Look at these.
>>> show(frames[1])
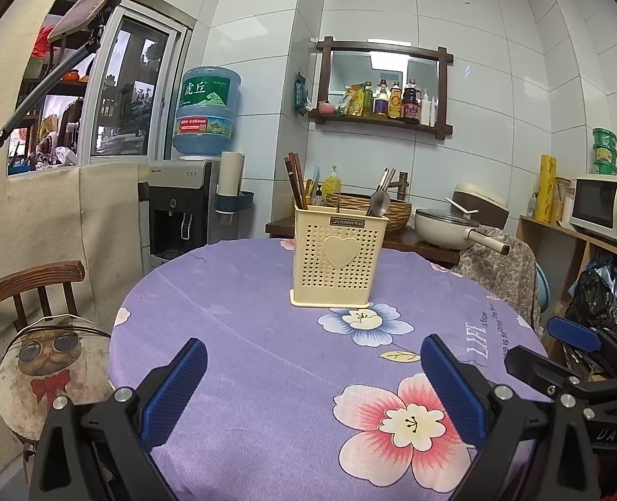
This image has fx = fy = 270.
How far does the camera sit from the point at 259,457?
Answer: 6.3 inches
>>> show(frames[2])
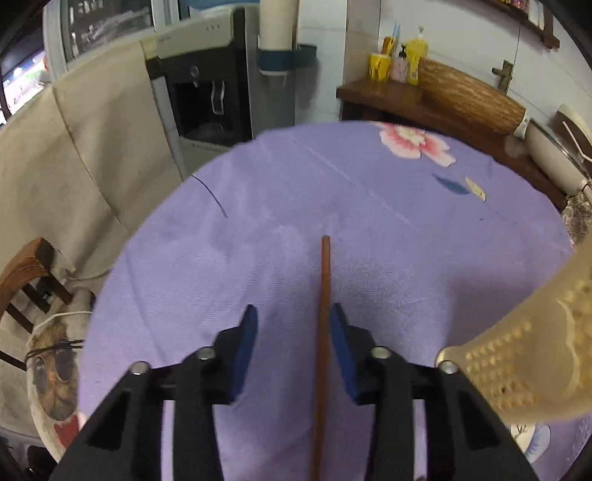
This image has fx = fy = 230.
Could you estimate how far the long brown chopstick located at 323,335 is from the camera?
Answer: 5.8 inches
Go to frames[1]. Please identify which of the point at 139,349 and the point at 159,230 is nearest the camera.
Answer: The point at 139,349
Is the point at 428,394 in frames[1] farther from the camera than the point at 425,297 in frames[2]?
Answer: Yes
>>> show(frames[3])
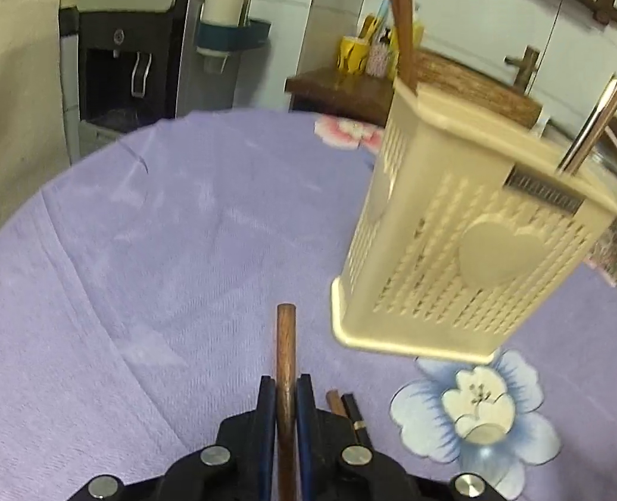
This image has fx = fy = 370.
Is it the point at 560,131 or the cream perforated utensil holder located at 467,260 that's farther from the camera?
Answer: The point at 560,131
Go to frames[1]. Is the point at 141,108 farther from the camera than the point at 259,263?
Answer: Yes
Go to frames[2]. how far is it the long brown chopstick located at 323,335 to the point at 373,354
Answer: 3.1 inches
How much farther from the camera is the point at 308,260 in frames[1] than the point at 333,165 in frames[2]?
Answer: 5.7 inches
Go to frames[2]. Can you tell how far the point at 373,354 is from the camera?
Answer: 2.9 inches
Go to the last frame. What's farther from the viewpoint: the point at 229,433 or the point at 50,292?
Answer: The point at 50,292
